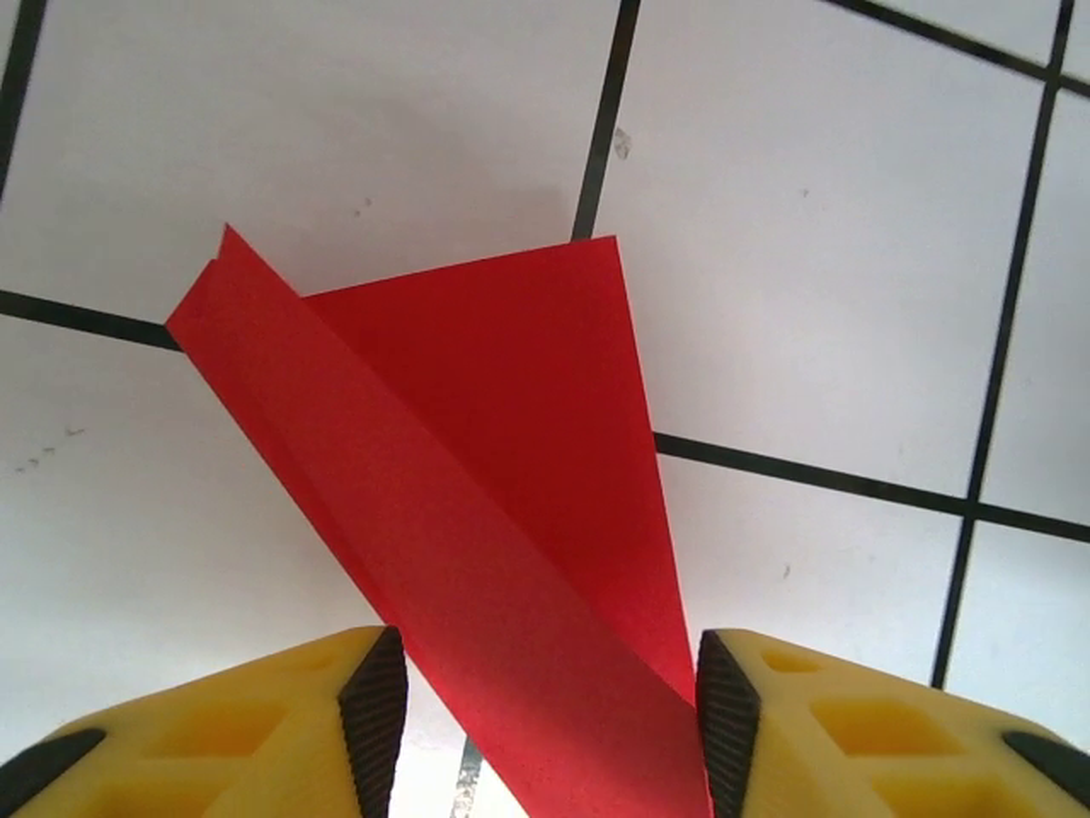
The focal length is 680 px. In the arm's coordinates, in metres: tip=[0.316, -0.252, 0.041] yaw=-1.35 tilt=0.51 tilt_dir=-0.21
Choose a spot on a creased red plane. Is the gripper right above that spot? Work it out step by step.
Creased red plane: pixel (494, 460)
Spot straight below the gripper: (507, 590)
Error right in the picture ~ -0.004 m
Error up in the picture ~ 0.025 m
Picture right, in the arm's axes = (cos(yaw), sin(yaw)) = (cos(-1.35), sin(-1.35)) = (0.219, -0.976)
Picture up, in the arm's axes = (-sin(yaw), cos(yaw)) = (0.976, 0.219)
Move = error right * picture right + error up * picture up = -0.004 * (0.219, -0.976) + 0.025 * (0.976, 0.219) = (0.024, 0.009) m
Target = tip + move = (0.316, -0.252) + (0.024, 0.009) = (0.340, -0.243) m
Length of the move = sqrt(0.024**2 + 0.009**2) = 0.026 m
Lined up (within 0.02 m)? 0.026 >= 0.02, so no
